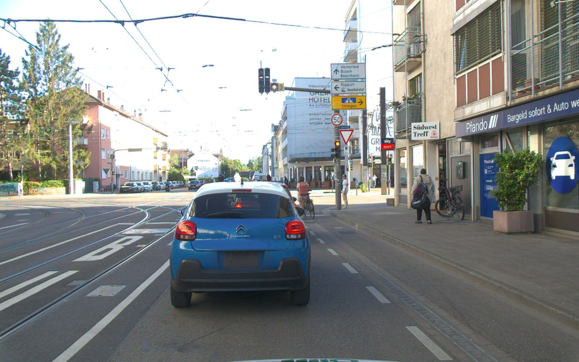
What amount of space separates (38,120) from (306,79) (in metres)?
37.0

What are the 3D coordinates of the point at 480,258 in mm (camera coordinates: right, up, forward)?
(3243, -1332, 8496)

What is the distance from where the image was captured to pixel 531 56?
1084 centimetres

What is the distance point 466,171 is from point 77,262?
1175 cm

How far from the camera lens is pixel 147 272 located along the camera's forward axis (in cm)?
813

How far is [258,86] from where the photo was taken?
2292 centimetres

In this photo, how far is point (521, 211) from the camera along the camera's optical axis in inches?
448

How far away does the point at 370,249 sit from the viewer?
10.9m

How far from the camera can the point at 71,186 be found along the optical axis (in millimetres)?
58802

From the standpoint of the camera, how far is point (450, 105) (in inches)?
656

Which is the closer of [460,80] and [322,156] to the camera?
[460,80]

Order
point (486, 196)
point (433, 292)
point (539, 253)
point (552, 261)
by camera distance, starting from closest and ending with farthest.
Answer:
point (433, 292), point (552, 261), point (539, 253), point (486, 196)

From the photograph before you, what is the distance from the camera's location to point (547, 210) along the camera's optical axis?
37.5 feet

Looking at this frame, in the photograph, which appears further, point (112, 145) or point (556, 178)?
point (112, 145)

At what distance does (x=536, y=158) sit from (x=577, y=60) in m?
2.49

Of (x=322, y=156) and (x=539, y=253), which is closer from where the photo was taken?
(x=539, y=253)

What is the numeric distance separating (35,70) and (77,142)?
12.9 meters

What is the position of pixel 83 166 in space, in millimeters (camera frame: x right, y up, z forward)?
(-25674, 1373, 59164)

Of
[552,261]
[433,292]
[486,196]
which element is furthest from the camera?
[486,196]

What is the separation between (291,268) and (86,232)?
10638 mm

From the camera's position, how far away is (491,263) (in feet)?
26.1

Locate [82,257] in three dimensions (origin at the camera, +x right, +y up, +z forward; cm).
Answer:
(-422, -150, 970)

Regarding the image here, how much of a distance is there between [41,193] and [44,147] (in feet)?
21.8
